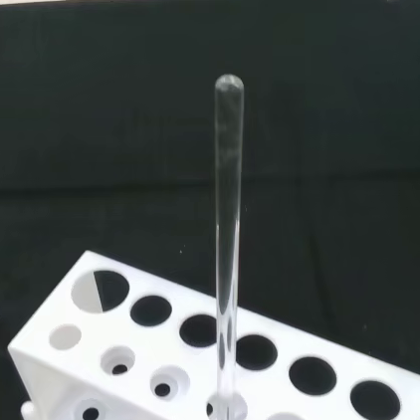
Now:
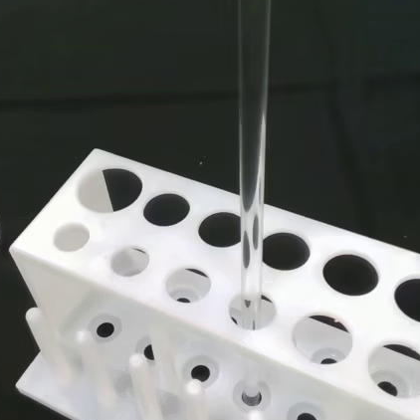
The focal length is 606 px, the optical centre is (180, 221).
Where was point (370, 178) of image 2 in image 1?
[334, 270]
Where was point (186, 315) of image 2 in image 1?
[168, 414]
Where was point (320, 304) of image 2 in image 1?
[286, 403]
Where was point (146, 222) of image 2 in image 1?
[133, 322]
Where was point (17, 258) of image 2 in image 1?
[14, 355]
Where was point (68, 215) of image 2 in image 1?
[62, 316]
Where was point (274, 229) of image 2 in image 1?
[246, 331]
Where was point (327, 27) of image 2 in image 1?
[296, 124]
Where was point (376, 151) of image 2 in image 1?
[339, 244]
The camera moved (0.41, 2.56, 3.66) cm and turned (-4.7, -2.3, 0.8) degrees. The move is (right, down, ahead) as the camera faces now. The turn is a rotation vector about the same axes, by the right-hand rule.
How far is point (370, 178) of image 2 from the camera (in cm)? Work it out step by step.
Same point in image 1: (334, 270)
Lens distortion: small
With the camera's turn undone = (334, 270) rotated by (4.7, 2.3, -0.8) degrees = (360, 218)
Disparity in y = 218 − 178 = 40 px
Pixels from centre = 218 − 221 = -3 px
Depth = (focal length × move down − pixels from centre × move ahead) / disparity = (606 × 2.56 − (-3) × 3.66) / 40 = (1551.36 − (-10.98)) / 40 = 1562.34 / 40 = 39.1 cm
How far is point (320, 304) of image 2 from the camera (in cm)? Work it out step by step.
Same point in image 1: (286, 403)
Lens distortion: small
With the camera's turn undone = (286, 403) rotated by (4.7, 2.3, -0.8) degrees = (311, 350)
Disparity in y = 350 − 304 = 46 px
Pixels from centre = 350 − 221 = 129 px
Depth = (focal length × move down − pixels from centre × move ahead) / disparity = (606 × 2.56 − 129 × 3.66) / 46 = (1551.36 − 472.14) / 46 = 1079.22 / 46 = 23.5 cm
